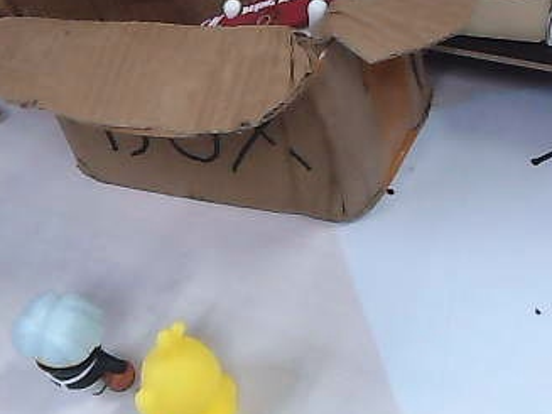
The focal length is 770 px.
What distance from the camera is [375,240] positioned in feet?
1.402

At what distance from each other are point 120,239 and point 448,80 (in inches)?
9.49

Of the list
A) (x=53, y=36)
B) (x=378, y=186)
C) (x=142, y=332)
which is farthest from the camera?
(x=378, y=186)

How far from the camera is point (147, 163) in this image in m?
0.457

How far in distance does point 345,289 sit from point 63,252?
0.168m

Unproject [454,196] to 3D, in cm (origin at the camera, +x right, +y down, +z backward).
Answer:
(10.3, -0.6, -44.5)

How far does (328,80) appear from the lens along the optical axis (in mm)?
355

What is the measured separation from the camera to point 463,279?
1.317ft

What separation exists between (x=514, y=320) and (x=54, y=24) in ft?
0.869

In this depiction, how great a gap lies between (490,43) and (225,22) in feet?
0.573

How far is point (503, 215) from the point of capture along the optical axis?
1.411ft

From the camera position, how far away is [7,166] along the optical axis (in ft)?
1.672

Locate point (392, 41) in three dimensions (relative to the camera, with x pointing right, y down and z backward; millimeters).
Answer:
(49, -69, -327)

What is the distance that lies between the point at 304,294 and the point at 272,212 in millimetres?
66

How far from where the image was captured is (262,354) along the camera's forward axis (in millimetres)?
383

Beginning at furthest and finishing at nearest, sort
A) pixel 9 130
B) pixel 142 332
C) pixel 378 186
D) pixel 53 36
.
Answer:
pixel 9 130, pixel 378 186, pixel 142 332, pixel 53 36

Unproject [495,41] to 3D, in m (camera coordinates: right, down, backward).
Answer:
(0.133, -0.100, -0.474)

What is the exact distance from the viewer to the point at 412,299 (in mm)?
396

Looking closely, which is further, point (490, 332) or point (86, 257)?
point (86, 257)

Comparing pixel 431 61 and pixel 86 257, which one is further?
pixel 431 61

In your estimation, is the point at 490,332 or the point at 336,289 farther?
the point at 336,289

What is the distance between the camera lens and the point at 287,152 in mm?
414

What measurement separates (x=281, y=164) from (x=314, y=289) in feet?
0.233
